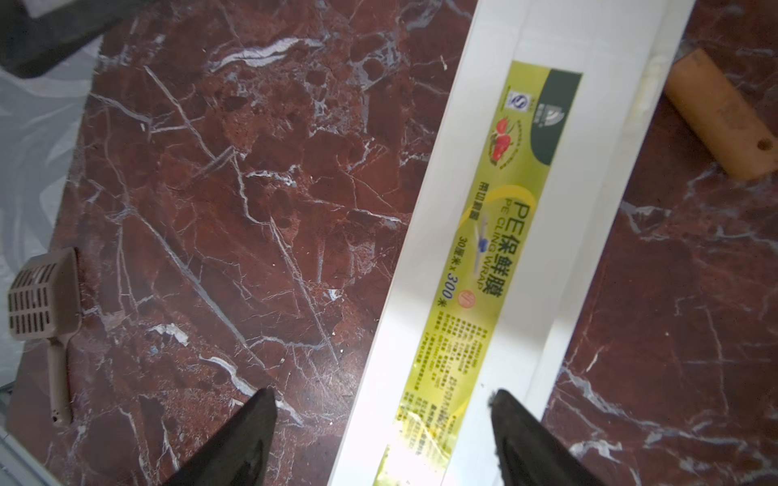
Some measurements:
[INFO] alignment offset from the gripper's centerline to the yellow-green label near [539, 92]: Right 3.2 inches, then up 3.6 inches
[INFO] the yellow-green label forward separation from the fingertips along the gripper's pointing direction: 3.9 inches
